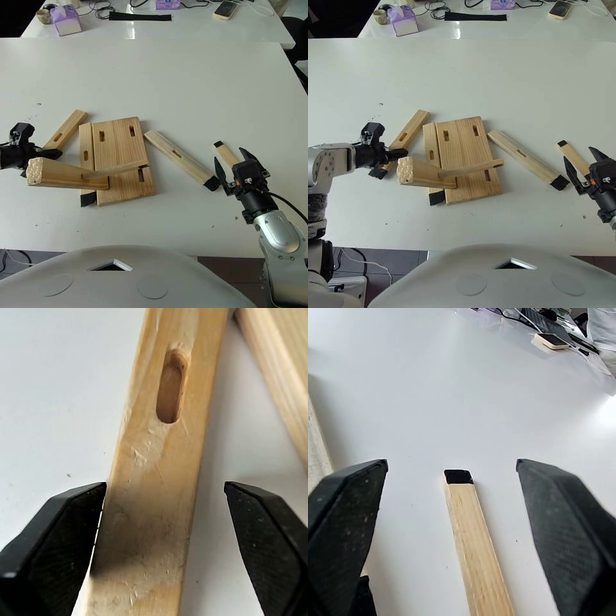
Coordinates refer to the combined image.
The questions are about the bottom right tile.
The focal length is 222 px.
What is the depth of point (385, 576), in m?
0.119
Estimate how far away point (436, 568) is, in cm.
13.2
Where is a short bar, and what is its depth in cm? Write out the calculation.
Position in the image: (475, 550)
Opposite edges: (456, 548), (491, 540)
Size in pixels = sqrt((491 - 456)**2 + (548 - 540)**2) = 36 px
Real size ~ 2.3 cm
Distance = focal length * real size / size in pixels = 222 * 2.3 / 36 = 14.2 cm
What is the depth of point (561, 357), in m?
0.603
